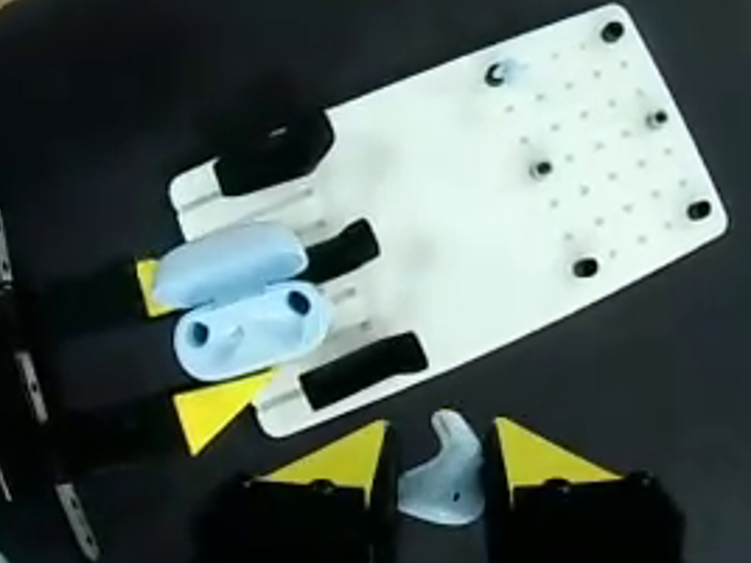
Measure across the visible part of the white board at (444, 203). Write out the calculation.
Actual size ~ 15.7 cm
Edge pixels: (393, 86), (505, 343)
Size in pixels = sqrt((505 - 393)**2 + (343 - 86)**2) = 280 px
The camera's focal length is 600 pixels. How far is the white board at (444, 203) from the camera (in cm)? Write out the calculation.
Depth = focal length * actual size / size in pixels = 600 * 15.7 / 280 = 33.6 cm
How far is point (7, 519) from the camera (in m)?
0.274
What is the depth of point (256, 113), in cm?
33.0
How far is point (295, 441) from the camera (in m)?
0.303
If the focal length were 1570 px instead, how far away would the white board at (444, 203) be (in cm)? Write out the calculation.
Depth = focal length * actual size / size in pixels = 1570 * 15.7 / 280 = 88.0 cm
